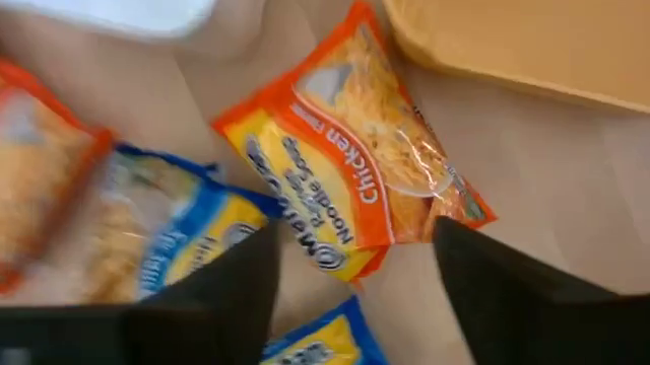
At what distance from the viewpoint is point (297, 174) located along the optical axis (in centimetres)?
16.9

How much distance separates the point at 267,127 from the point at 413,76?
0.101m

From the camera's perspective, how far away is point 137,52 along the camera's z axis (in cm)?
21.8

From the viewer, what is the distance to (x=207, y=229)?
0.196 metres

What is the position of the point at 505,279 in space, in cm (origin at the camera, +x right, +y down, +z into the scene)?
(3.8, 2.0, 6.9)

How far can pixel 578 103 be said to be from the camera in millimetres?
194

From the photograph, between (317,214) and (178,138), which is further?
(178,138)

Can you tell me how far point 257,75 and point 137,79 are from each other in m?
0.083

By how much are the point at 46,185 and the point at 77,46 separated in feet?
0.315

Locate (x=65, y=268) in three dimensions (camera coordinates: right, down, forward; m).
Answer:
(-0.193, 0.063, 0.241)

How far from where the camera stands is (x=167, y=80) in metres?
0.219

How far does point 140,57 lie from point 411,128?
0.184 meters

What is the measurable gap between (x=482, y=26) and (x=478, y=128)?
0.199ft

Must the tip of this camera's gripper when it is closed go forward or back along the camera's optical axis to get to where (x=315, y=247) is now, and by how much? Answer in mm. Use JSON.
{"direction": "forward", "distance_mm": 61}

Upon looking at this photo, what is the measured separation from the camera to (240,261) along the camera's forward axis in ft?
0.243

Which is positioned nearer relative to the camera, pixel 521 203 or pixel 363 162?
pixel 363 162

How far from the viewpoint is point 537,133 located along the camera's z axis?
0.674 ft

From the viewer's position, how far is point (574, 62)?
194 millimetres

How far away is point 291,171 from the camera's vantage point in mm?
169

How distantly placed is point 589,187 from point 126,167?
301 millimetres

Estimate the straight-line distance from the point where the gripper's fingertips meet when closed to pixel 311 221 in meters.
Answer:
0.063

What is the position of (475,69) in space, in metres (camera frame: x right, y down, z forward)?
(0.083, -0.063, 0.180)

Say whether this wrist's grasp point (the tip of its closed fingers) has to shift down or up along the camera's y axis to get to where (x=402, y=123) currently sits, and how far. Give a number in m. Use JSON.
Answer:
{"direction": "up", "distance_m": 0.050}

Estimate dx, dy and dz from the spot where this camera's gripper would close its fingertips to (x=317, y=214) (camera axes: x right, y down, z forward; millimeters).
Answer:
(-15, -3, 60)

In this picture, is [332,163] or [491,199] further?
[491,199]
